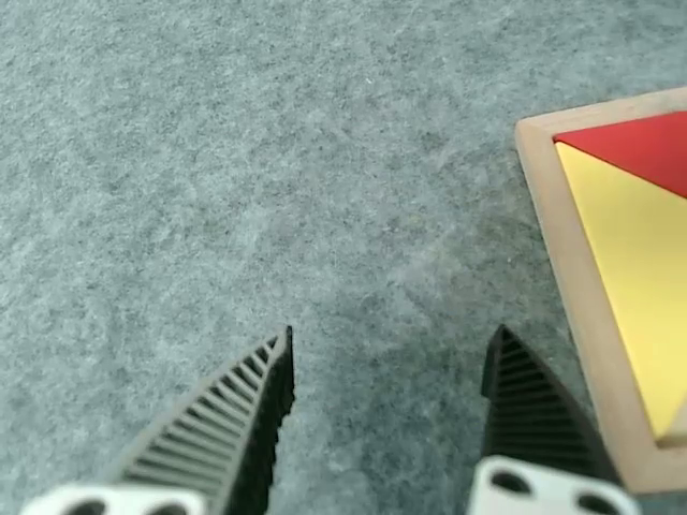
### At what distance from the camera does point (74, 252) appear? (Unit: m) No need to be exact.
0.20 m

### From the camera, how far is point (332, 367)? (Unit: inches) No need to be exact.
6 in

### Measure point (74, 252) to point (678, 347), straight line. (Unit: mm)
212 mm

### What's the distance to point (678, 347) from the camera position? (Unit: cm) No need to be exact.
13 cm

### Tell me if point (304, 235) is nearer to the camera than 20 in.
yes

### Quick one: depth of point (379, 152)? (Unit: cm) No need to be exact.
19 cm

